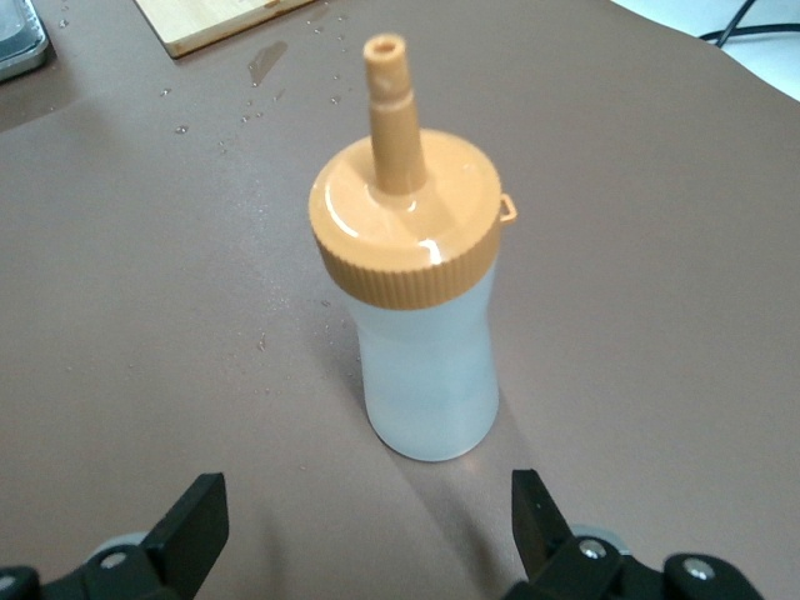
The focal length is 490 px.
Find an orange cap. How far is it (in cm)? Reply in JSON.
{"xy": [409, 206], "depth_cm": 12.4}
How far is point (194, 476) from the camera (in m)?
0.25
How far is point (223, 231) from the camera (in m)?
0.34
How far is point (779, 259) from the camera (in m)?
0.28
